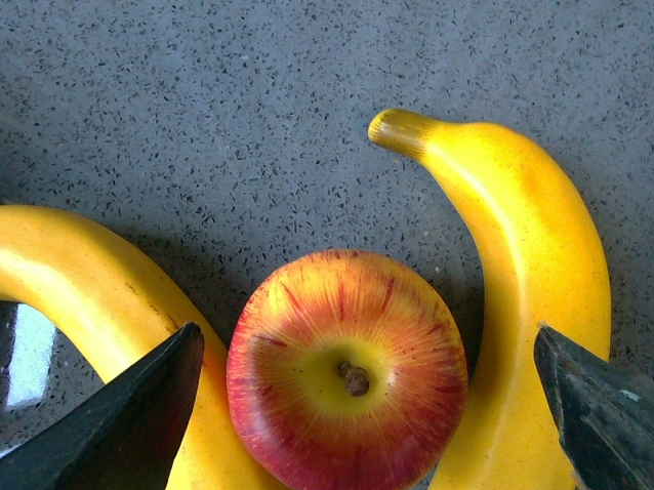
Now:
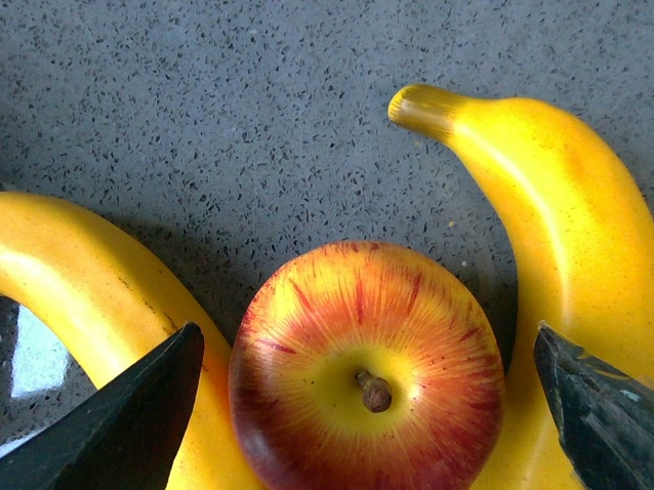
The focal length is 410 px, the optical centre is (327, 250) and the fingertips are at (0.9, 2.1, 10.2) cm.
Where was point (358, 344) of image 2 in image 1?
[340, 338]
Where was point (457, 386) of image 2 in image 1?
[425, 373]
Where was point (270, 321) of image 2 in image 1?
[264, 319]
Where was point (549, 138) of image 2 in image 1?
[508, 159]
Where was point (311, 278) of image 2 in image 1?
[299, 281]
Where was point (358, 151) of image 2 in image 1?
[341, 167]
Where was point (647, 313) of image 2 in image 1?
[590, 311]
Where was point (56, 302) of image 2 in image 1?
[68, 306]
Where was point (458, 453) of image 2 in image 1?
[426, 430]
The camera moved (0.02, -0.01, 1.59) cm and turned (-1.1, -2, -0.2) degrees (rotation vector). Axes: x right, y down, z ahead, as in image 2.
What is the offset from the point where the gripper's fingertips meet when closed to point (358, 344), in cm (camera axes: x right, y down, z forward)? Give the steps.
Same point in image 1: (340, 338)
Lens distortion: small
Without the rotation = (340, 338) rotated by (1.1, 2, 0.2) degrees = (354, 330)
Shift in y = 330 - 344 = -14 px
Pixels from centre = 330 - 250 = 80 px
Depth = (focal length × move down - pixels from centre × move ahead) / shift = (410 × (-0.01) - 80 × 1.59) / (-14) = (-4.1 - 127.2) / (-14) = -131.3 / (-14) = 9.4 cm
Right of the camera = (x - centre x) × depth / focal length = (358 - 327) × 9.4 / 410 = 0.7 cm
Down from the camera = (y - centre y) × depth / focal length = (344 - 250) × 9.4 / 410 = 2.2 cm
Offset = (right, down, depth) - fingertips = (0.7, 2.2, 9.4) - (0.9, 2.1, 10.2) = (-0.2, 0.1, -0.8) cm
Would the fingertips close on that exact spot? yes
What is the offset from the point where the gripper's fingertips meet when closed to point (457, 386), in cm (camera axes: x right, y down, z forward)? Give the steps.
Same point in image 1: (425, 373)
Lens distortion: small
Without the rotation = (425, 373) rotated by (1.1, 2, 0.2) degrees = (439, 366)
Shift in y = 366 - 386 = -20 px
Pixels from centre = 366 - 250 = 116 px
Depth = (focal length × move down - pixels from centre × move ahead) / shift = (410 × (-0.01) - 116 × 1.59) / (-20) = (-4.1 - 184.44) / (-20) = -188.54 / (-20) = 9.4 cm
Right of the camera = (x - centre x) × depth / focal length = (457 - 327) × 9.4 / 410 = 3.0 cm
Down from the camera = (y - centre y) × depth / focal length = (386 - 250) × 9.4 / 410 = 3.1 cm
Offset = (right, down, depth) - fingertips = (3.0, 3.1, 9.4) - (0.9, 2.1, 10.2) = (2.1, 1.0, -0.8) cm
Would the fingertips close on that exact spot? maybe
